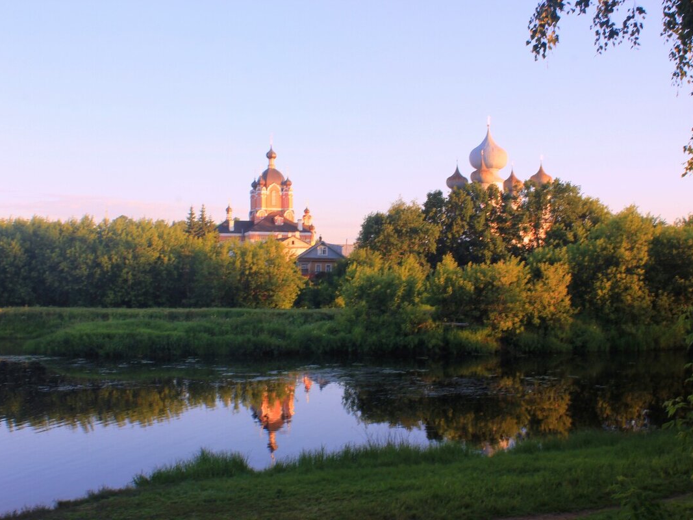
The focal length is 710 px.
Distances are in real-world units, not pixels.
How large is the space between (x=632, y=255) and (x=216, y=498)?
30.7m

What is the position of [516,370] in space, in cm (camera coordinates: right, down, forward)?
(672, 434, 2774)

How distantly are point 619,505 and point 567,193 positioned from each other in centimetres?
4450

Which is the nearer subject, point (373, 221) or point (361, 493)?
point (361, 493)

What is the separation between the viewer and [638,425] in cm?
1672

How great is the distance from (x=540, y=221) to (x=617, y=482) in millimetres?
42823

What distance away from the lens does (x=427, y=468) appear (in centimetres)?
1121

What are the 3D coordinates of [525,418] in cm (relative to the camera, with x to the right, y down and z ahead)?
(471, 415, 1847)

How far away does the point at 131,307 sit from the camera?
46.1 meters

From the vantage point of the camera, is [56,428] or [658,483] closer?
[658,483]

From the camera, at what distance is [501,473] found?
33.9ft

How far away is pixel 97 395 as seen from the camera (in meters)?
22.5

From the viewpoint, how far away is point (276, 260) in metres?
46.9

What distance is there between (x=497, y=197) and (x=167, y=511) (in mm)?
46476

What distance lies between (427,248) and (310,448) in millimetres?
36528

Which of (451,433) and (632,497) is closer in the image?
(632,497)

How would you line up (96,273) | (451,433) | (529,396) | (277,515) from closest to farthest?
(277,515), (451,433), (529,396), (96,273)

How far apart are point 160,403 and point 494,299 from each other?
16.9 metres

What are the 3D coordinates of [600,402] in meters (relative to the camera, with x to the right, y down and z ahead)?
(7.44, 4.18, 20.57)

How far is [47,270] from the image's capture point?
1911 inches

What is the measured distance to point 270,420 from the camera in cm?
1881

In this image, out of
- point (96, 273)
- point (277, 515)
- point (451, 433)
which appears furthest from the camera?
point (96, 273)

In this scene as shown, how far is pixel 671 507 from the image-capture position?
7334 millimetres
